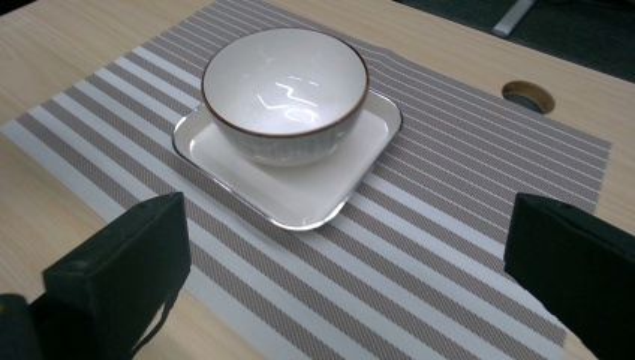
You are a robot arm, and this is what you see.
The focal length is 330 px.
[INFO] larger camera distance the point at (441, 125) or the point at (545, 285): the point at (441, 125)
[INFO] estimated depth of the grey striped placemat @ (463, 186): 259 mm
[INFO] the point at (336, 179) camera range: 259 mm
